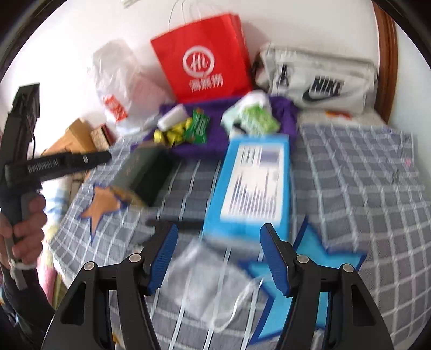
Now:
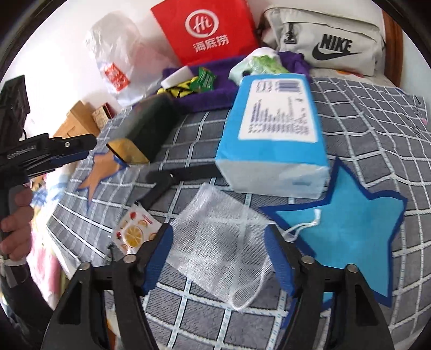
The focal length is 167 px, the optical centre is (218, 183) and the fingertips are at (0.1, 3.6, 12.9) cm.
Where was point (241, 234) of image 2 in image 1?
[221, 281]
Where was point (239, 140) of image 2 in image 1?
[220, 219]
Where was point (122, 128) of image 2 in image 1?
[123, 174]
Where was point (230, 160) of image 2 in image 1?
[213, 234]
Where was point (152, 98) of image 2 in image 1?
[150, 147]
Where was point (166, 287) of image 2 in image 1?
[165, 312]
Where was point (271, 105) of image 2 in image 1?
[250, 180]
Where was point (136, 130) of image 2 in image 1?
[137, 181]
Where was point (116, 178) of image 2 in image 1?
[118, 216]
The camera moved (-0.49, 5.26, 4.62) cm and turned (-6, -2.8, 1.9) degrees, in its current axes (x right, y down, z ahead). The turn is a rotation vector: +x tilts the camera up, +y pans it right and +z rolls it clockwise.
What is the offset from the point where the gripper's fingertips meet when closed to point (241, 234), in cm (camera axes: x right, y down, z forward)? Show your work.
Same point in image 1: (221, 281)
Lens distortion: too large to triangulate
Depth by eye ≈ 14.5 cm
Right of the camera ≈ 2.1 cm
Down from the camera ≈ 4.7 cm
Offset = (right, down, depth) - fingertips = (2.1, 4.7, 14.5) - (0.1, 3.6, 12.9) = (2.0, 1.1, 1.6) cm
Would closing now pinch that exact spot? maybe
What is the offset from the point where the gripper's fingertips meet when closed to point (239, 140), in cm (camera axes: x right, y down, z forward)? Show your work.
Same point in image 1: (220, 219)
Lens distortion: small
With the camera's turn undone = (220, 219) rotated by (6, 2.8, -1.9) degrees = (229, 201)
Parallax in y = 201 - 140 = 61 px
Pixels from centre = 201 - 183 = 18 px
Depth = (focal length · move down - pixels from centre · move ahead) / parallax = (167 · 5.26 - 18 · 4.62) / 61 = (878.42 - 83.16) / 61 = 795.26 / 61 = 13.0 cm
Right of the camera ≈ 1.6 cm
Down from the camera ≈ -3.5 cm
Offset = (right, down, depth) - fingertips = (1.6, -3.5, 13.0) - (0.1, 3.6, 12.9) = (1.5, -7.1, 0.1) cm
Would closing now pinch that exact spot? no
